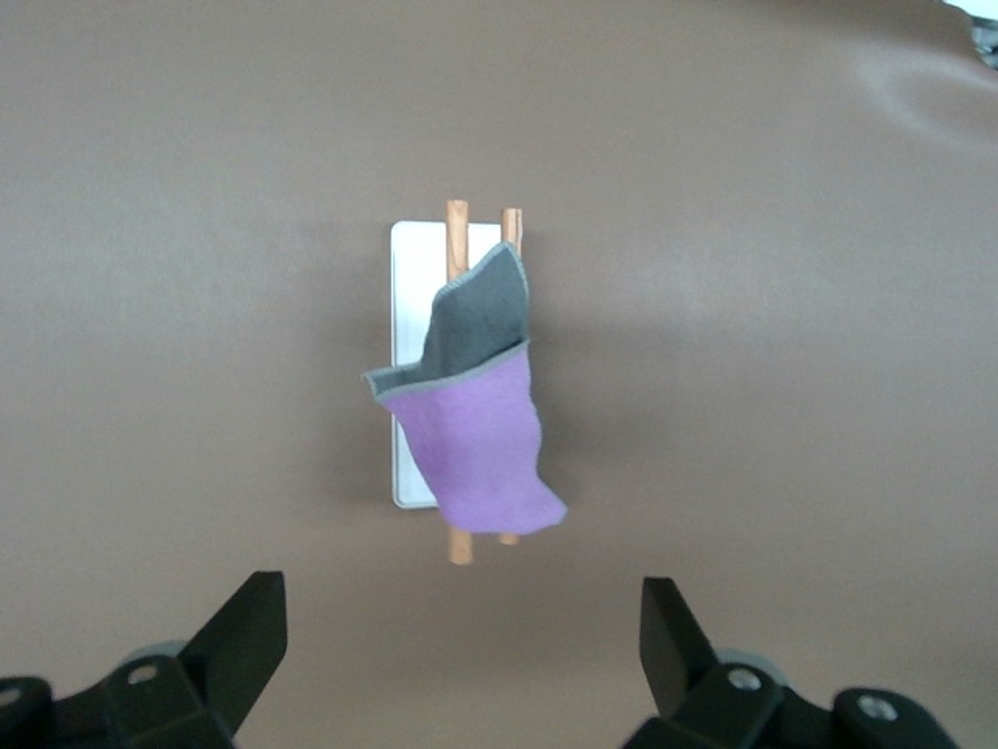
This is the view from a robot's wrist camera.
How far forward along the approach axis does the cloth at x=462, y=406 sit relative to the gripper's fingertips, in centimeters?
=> Approximately 22.8 centimeters.
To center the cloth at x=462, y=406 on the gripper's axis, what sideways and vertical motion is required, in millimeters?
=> It's 17 millimeters left and 26 millimeters up.
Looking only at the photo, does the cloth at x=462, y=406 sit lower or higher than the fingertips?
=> In the photo, the cloth at x=462, y=406 appears higher than the fingertips.
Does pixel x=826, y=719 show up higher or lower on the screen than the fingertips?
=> In the photo, pixel x=826, y=719 appears lower than the fingertips.
